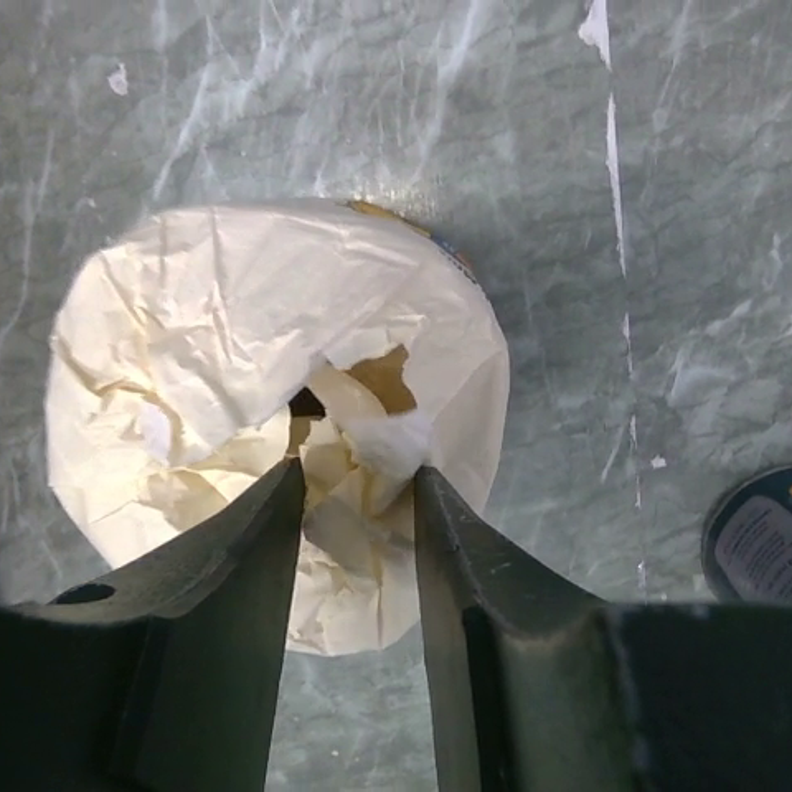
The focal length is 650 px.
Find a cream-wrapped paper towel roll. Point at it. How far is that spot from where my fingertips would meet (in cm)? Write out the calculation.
Where the fingertips would meet: at (356, 477), depth ≈ 14.9 cm
Cream-wrapped paper towel roll: at (192, 325), depth ≈ 13.2 cm
Forward = object depth - fingertip depth = 13.2 - 14.9 = -1.7 cm
Right of the fingertips ≈ -3.3 cm
Down from the fingertips ≈ -3.3 cm
Distance = sqrt(forward^2 + right^2 + down^2) = sqrt((-1.7)^2 + (-3.3)^2 + (-3.3)^2) = 5.0 cm
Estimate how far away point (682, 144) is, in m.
0.226
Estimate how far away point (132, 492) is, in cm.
14.8
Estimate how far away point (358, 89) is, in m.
0.235
